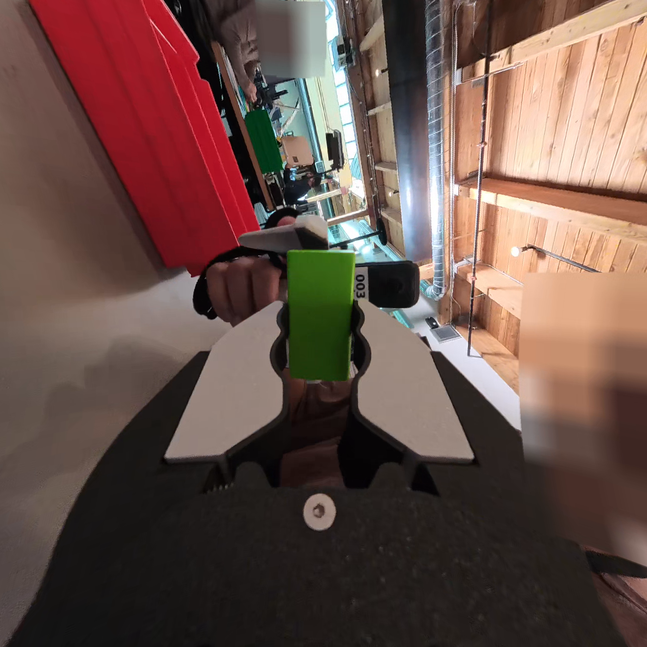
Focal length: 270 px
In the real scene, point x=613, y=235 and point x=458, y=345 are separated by 2.95 m, point to point.
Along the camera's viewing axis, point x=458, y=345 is 4.80 m out.
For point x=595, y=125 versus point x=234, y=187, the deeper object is point x=595, y=125.
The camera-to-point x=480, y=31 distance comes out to 3.01 m.
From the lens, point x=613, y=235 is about 2.04 m away.
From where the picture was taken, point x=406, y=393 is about 0.08 m away.
